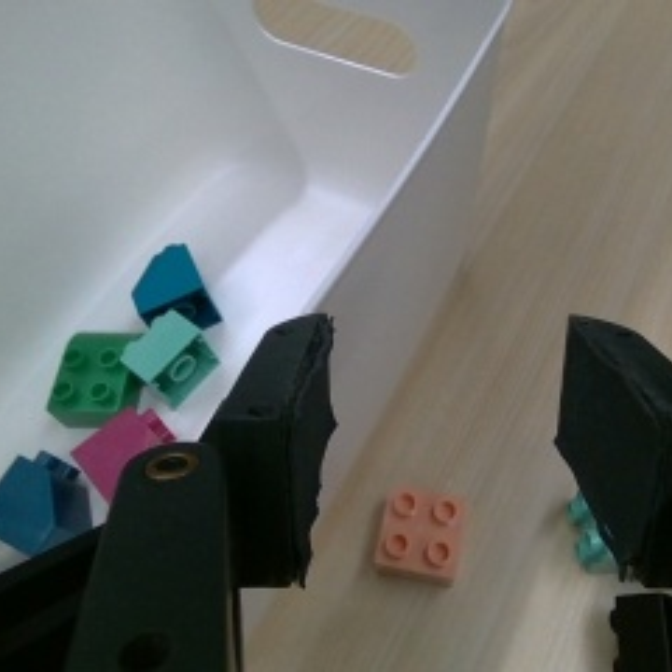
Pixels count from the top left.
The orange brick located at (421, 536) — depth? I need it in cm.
Roughly 23.6 cm.
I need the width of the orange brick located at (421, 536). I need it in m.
Roughly 0.031 m.
